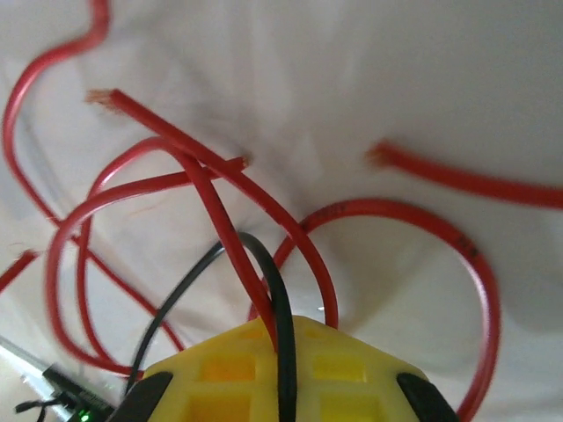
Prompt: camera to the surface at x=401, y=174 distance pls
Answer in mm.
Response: 61 millimeters

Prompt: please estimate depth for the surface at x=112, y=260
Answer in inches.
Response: 5.6 inches

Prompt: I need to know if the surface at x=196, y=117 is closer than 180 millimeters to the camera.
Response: yep

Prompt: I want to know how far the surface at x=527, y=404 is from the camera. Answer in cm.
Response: 7.6 centimeters

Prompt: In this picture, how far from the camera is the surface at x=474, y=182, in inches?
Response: 2.1 inches

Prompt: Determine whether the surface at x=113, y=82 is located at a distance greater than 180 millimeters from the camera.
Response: nope

